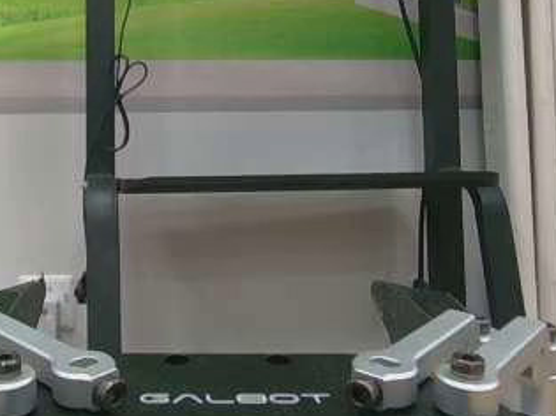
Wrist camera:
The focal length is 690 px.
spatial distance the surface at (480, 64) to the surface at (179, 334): 669 mm
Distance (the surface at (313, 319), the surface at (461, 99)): 443 mm
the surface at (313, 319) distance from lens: 1158 mm
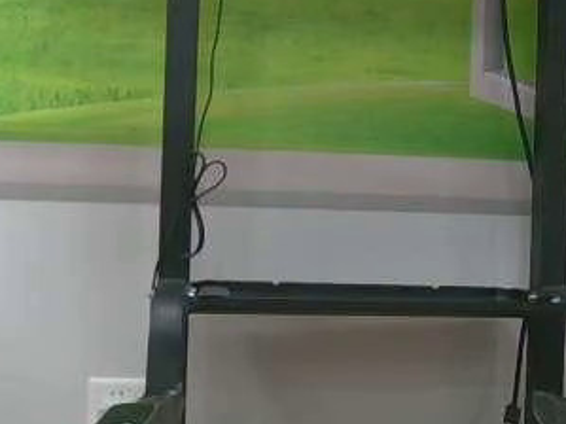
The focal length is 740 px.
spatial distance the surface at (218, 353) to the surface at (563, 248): 515 mm
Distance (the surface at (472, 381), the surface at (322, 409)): 233 mm
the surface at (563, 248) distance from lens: 1003 mm
